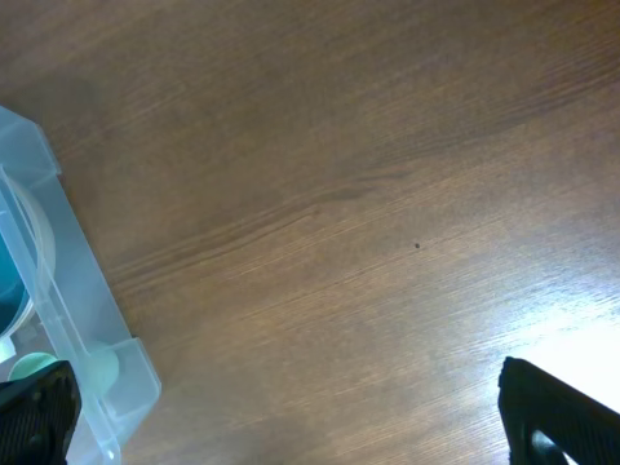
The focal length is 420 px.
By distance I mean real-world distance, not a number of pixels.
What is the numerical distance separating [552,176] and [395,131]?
0.15m

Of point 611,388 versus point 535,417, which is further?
point 611,388

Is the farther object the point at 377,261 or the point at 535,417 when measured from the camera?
the point at 377,261

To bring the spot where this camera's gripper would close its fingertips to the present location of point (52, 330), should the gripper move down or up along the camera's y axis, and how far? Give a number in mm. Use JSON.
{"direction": "down", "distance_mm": 45}

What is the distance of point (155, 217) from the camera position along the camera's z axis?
44.6 cm

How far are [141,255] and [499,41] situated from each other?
425 millimetres

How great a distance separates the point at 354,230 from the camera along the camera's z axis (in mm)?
432

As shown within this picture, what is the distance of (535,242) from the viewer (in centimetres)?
41.9

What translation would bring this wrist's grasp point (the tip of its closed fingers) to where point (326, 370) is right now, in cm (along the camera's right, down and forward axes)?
(2.3, 10.8, 34.2)

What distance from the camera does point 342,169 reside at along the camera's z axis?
431 millimetres

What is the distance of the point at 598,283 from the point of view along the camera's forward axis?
0.42 m

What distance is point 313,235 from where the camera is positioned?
435 millimetres

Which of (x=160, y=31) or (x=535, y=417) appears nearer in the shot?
(x=535, y=417)

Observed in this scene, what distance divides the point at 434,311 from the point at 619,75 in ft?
0.92

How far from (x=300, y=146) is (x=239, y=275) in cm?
14.9

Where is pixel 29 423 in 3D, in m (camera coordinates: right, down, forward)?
(-0.054, 0.037, 0.076)

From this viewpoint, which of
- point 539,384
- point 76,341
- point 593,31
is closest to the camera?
point 539,384

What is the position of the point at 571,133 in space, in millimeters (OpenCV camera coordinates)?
(248, -94, 415)

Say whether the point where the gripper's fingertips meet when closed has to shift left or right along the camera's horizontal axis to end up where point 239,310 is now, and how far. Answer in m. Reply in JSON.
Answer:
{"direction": "left", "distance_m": 0.068}

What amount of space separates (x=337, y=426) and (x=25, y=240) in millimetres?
345

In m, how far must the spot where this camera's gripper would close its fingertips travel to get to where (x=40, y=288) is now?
0.31

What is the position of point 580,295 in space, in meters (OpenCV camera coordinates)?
(0.257, 0.060, 0.417)

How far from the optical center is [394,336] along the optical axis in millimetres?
431

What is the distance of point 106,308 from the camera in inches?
17.13

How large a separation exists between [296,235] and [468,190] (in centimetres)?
17.5

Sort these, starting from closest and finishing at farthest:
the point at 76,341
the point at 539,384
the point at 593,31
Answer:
the point at 539,384 → the point at 76,341 → the point at 593,31

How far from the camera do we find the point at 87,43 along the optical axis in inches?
17.64
